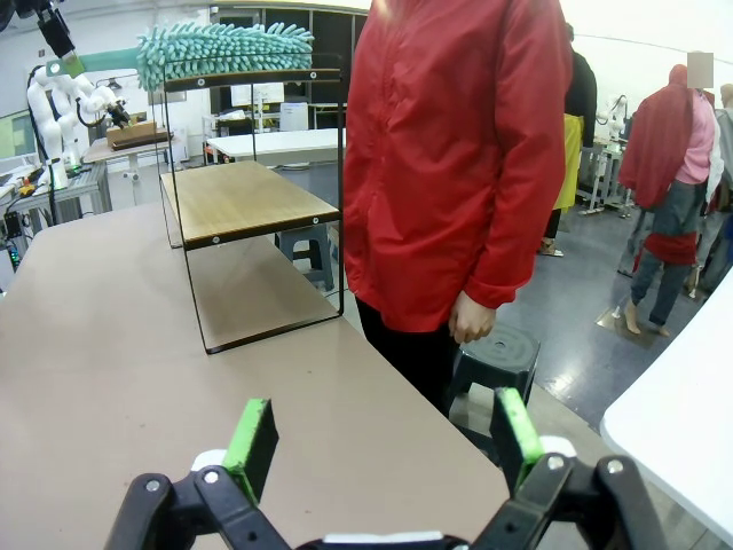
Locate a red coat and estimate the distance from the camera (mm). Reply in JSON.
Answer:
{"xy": [458, 150], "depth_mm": 574}

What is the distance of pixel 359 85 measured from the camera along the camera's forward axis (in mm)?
707

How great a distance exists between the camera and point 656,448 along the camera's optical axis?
372mm

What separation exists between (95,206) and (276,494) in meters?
2.413

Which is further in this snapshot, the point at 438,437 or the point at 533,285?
the point at 533,285

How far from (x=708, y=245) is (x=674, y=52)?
12.747ft

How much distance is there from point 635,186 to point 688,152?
37.4cm

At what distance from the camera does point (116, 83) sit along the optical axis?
459.2cm

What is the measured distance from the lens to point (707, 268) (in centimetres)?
233.1

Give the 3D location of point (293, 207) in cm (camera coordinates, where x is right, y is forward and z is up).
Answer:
(-9.8, 53.5, 10.5)

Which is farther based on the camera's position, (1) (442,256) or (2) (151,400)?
(1) (442,256)

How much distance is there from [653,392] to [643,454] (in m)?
0.128

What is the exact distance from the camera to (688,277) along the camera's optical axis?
2.503m

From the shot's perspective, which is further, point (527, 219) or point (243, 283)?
point (243, 283)

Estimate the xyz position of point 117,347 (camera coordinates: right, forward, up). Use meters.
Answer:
(-0.358, 0.510, -0.087)

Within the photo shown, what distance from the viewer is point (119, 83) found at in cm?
466.8

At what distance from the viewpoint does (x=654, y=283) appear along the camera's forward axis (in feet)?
8.329

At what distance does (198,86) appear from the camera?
36.9cm
